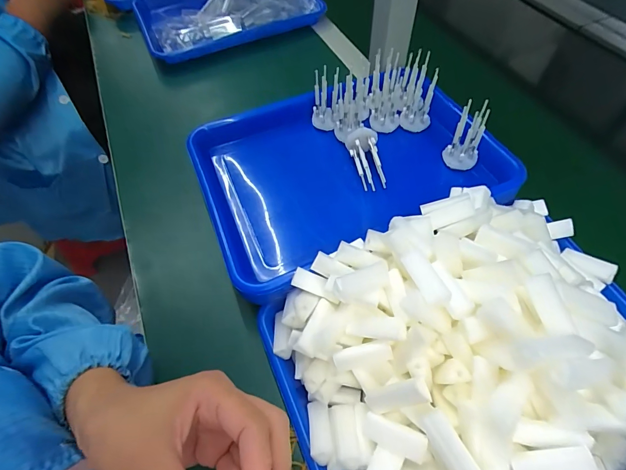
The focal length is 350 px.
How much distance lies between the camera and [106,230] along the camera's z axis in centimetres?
104.2

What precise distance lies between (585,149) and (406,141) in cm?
119.5

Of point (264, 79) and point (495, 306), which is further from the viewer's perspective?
point (264, 79)

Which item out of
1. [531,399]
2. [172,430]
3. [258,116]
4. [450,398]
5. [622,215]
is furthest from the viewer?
[622,215]

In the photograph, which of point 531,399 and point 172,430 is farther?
point 531,399

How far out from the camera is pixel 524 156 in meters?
1.328

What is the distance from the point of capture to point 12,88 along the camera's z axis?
2.318ft

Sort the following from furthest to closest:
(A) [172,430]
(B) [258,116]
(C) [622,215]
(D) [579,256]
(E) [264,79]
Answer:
1. (C) [622,215]
2. (E) [264,79]
3. (B) [258,116]
4. (D) [579,256]
5. (A) [172,430]

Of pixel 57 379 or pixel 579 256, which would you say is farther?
pixel 579 256

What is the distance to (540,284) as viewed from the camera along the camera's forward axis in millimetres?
250

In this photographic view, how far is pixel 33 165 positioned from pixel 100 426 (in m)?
0.822

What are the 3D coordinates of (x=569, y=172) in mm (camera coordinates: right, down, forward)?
(968, -233, 1305)

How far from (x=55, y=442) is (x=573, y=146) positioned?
1.591 metres

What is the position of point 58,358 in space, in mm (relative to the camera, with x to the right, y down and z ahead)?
(-183, 89, 254)

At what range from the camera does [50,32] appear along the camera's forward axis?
749 mm

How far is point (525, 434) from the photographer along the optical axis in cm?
23.4

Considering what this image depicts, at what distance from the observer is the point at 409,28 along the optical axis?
484mm

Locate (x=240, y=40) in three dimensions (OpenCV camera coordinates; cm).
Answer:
(-13.5, -36.3, 65.7)

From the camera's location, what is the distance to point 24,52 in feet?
2.267

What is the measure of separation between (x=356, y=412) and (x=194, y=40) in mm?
679

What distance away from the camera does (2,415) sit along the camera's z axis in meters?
0.201

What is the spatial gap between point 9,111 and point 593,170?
1.752 meters

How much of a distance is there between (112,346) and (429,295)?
9.58 inches
